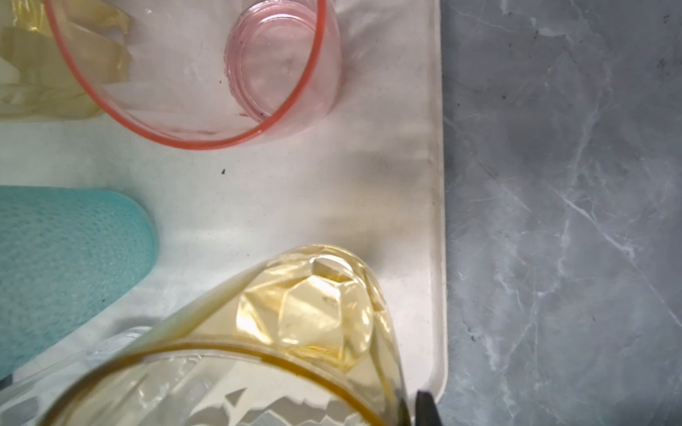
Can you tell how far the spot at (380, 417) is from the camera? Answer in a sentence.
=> Along the camera's viewing axis, the spot at (380, 417) is 7.6 cm out.
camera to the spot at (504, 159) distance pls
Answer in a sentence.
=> The spot at (504, 159) appears at a camera distance of 18.6 cm.
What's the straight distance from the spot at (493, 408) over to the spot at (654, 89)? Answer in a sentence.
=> Measured point to point, the spot at (493, 408) and the spot at (654, 89) are 21.5 cm apart.
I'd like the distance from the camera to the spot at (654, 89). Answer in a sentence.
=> By my estimate, the spot at (654, 89) is 16.4 cm from the camera.
